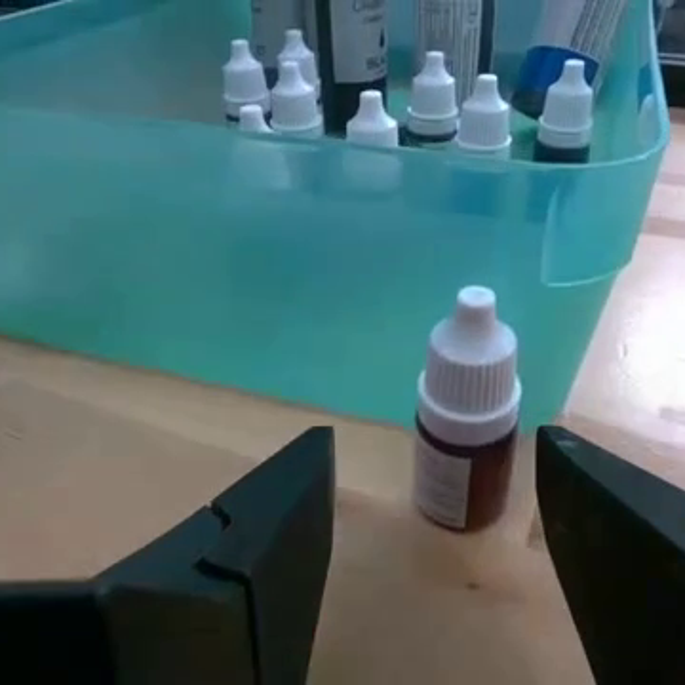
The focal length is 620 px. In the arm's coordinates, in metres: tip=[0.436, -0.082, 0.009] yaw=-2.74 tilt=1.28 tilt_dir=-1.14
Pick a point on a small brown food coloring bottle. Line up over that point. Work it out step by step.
Small brown food coloring bottle: pixel (467, 423)
Spot straight below the gripper: (443, 448)
Offset right in the image ≈ 0.004 m
Offset up in the image ≈ -0.003 m
Image right, in the arm's axes = (cos(yaw), sin(yaw)) = (cos(-2.74), sin(-2.74)) = (-0.920, -0.391)
Image up, in the arm's axes = (-sin(yaw), cos(yaw)) = (0.391, -0.920)
Move = offset right × image right + offset up × image up = 0.004 × (-0.920, -0.391) + (-0.003) × (0.391, -0.920) = (-0.005, 0.001) m
Target = tip + move = (0.436, -0.082) + (-0.005, 0.001) = (0.431, -0.081) m
Length of the move = √((-0.005)² + 0.001²) = 0.005 m
Lined up to begin with (within 0.02 m)? 0.005 < 0.02, so yes
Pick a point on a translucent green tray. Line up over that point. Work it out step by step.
Translucent green tray: pixel (147, 229)
Spot straight below the gripper: (443, 448)
Offset right in the image ≈ -0.060 m
Offset up in the image ≈ 0.044 m
Image right, in the arm's axes = (cos(yaw), sin(yaw)) = (cos(-2.74), sin(-2.74)) = (-0.920, -0.391)
Image up, in the arm's axes = (-sin(yaw), cos(yaw)) = (0.391, -0.920)
Move = offset right × image right + offset up × image up = -0.060 × (-0.920, -0.391) + 0.044 × (0.391, -0.920) = (0.072, -0.017) m
Target = tip + move = (0.436, -0.082) + (0.072, -0.017) = (0.508, -0.099) m
Length of the move = √(0.072² + (-0.017)²) = 0.074 m
Lined up to begin with (within 0.02 m)? 0.074 ≥ 0.02, so no
